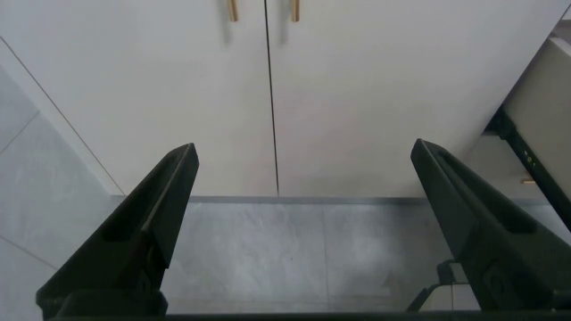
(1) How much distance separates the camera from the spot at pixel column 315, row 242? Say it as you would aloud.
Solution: Seventy-eight centimetres.
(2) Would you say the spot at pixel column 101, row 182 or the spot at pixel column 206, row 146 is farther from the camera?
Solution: The spot at pixel column 101, row 182.
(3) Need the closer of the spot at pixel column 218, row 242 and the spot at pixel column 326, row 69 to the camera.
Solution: The spot at pixel column 326, row 69.
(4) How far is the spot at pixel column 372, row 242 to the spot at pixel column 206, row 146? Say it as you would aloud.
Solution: Fifty centimetres.
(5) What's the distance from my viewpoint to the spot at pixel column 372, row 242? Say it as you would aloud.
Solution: Seventy-seven centimetres.
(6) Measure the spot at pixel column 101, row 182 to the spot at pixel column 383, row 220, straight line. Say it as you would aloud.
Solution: Seventy-five centimetres.
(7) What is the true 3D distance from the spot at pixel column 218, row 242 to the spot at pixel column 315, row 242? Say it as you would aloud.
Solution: Twenty-seven centimetres.
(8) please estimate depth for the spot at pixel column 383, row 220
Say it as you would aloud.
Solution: Eighty-one centimetres.
